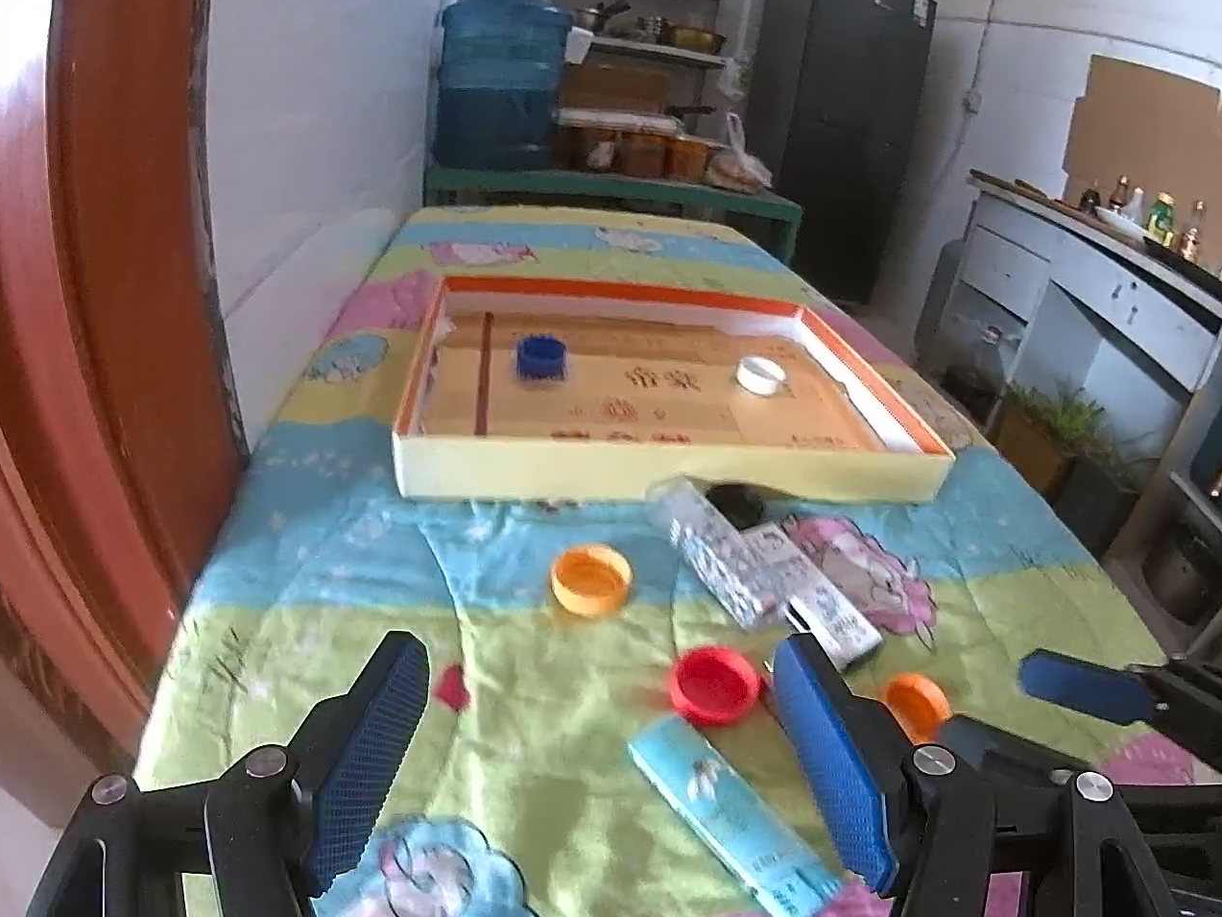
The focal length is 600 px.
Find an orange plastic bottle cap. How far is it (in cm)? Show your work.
Location: (592, 578)
Endpoints: (551, 580), (631, 580)
Size in pixels = 631 − 551 = 80 px
Actual size ≈ 3.3 cm
Distance = focal length × actual size / size in pixels = 600 × 3.3 / 80 = 24.8 cm
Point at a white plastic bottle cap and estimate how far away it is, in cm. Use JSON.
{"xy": [757, 374], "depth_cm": 39.5}
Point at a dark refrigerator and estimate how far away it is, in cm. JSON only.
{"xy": [843, 44], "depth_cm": 163.2}
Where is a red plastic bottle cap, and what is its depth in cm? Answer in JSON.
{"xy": [714, 687], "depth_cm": 20.3}
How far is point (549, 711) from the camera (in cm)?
19.1
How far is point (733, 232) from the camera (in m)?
0.864
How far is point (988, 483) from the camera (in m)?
0.354
